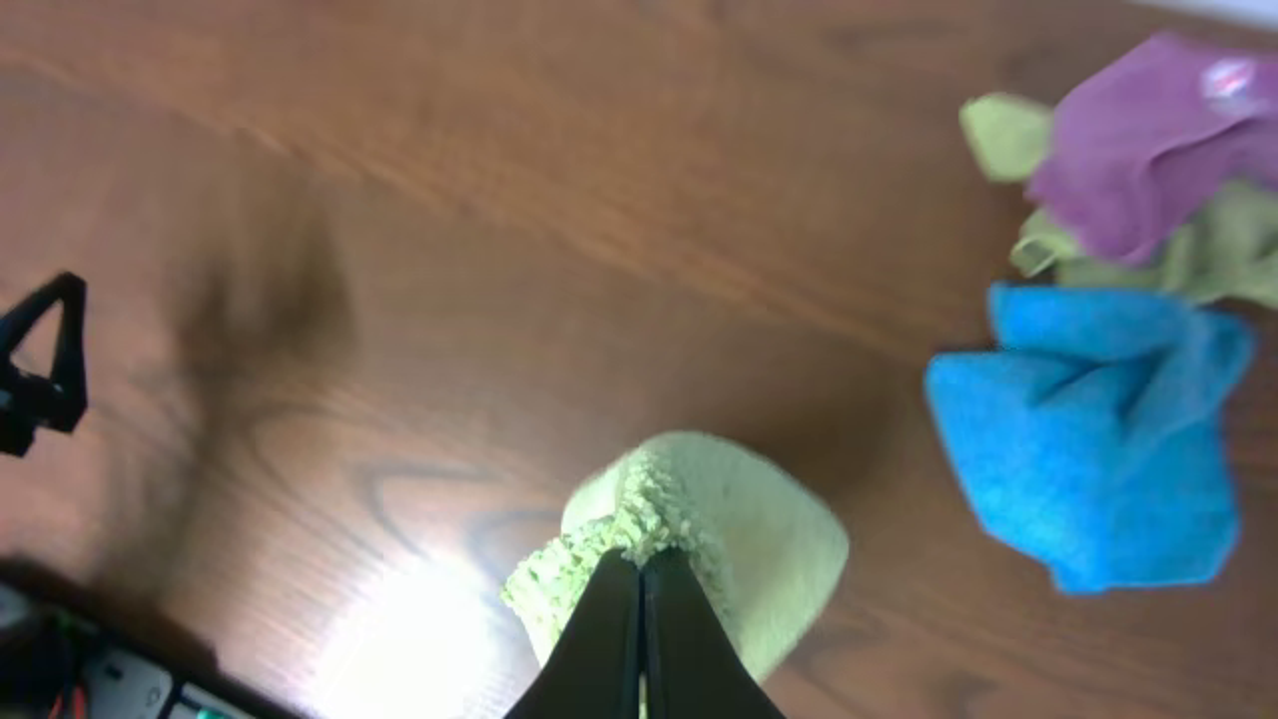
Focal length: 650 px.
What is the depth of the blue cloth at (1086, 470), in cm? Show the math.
Actual size ≈ 18.4 cm
Endpoints: (1083, 592), (1092, 291)
Apparent size = √((1092 - 1083)² + (592 - 291)²) = 301 px
Distance from the camera = focal length · actual size / apparent size = 650 · 18.4 / 301 = 39.7 cm
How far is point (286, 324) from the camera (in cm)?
52.1
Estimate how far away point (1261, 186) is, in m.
0.424
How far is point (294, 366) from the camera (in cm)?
51.1
